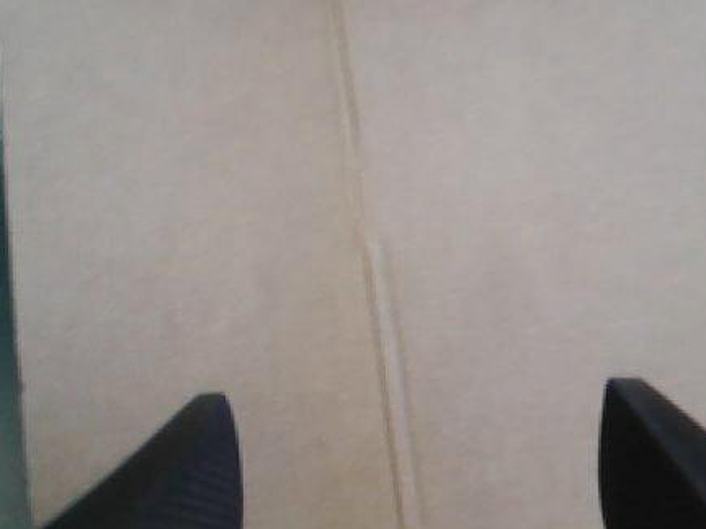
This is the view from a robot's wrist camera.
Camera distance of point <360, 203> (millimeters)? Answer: about 265 mm
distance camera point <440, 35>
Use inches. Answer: about 10.8 in
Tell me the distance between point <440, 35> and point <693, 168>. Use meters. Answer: about 0.097 m
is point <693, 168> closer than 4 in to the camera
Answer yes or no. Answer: no
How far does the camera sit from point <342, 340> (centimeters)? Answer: about 25.8 cm
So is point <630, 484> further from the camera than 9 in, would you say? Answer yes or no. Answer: no
